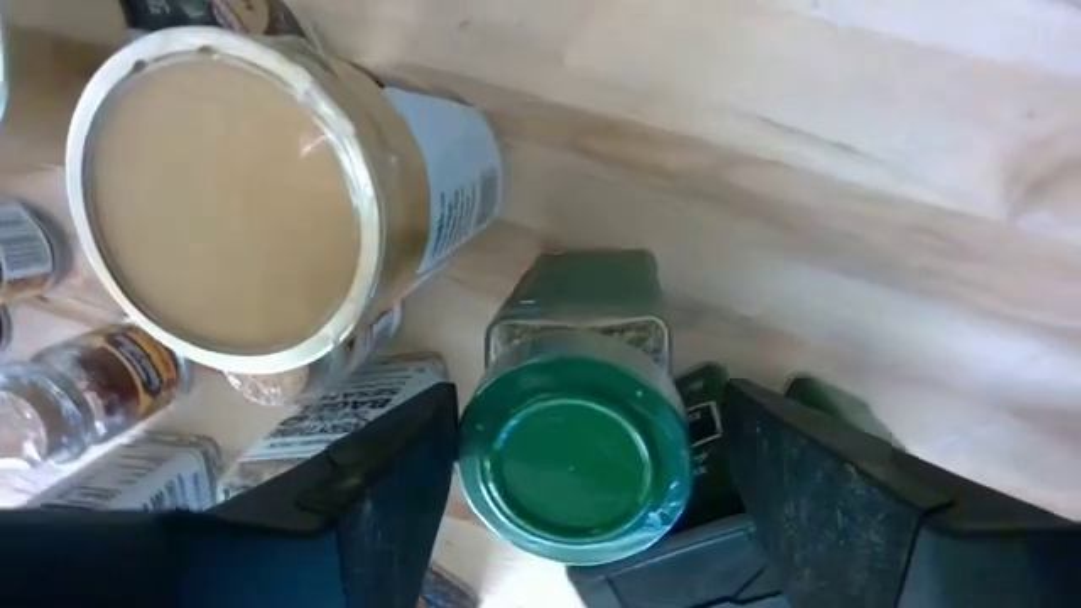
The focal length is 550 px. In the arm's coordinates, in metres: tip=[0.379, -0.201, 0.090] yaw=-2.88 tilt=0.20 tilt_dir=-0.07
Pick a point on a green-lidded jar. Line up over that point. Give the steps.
Green-lidded jar: at (575, 448)
Where the gripper would land: (595, 403)
Offset right in the picture ≈ -0.002 m
Offset up in the picture ≈ 0.001 m
Picture right, in the arm's axes = (cos(yaw), sin(yaw)) = (cos(-2.88), sin(-2.88)) = (-0.966, -0.259)
Picture up, in the arm's axes = (-sin(yaw), cos(yaw)) = (0.259, -0.966)
Move = offset right · picture right + offset up · picture up = -0.002 · (-0.966, -0.259) + 0.001 · (0.259, -0.966) = (0.002, 0.000) m
Target = tip + move = (0.379, -0.201) + (0.002, 0.000) = (0.381, -0.201) m
Length of the move = √(0.002² + 0.000²) = 0.002 m
Lined up to begin with (within 0.02 m)? 0.002 < 0.02, so yes
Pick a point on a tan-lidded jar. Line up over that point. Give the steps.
Tan-lidded jar: at (222, 201)
Where the gripper would land: (595, 403)
Offset right in the picture ≈ -0.061 m
Offset up in the picture ≈ 0.042 m
Picture right, in the arm's axes = (cos(yaw), sin(yaw)) = (cos(-2.88), sin(-2.88)) = (-0.966, -0.259)
Picture up, in the arm's axes = (-sin(yaw), cos(yaw)) = (0.259, -0.966)
Move = offset right · picture right + offset up · picture up = -0.061 · (-0.966, -0.259) + 0.042 · (0.259, -0.966) = (0.070, -0.025) m
Target = tip + move = (0.379, -0.201) + (0.070, -0.025) = (0.449, -0.226) m
Length of the move = √(0.070² + (-0.025)²) = 0.074 m
Lined up to begin with (within 0.02 m)? 0.074 ≥ 0.02, so no
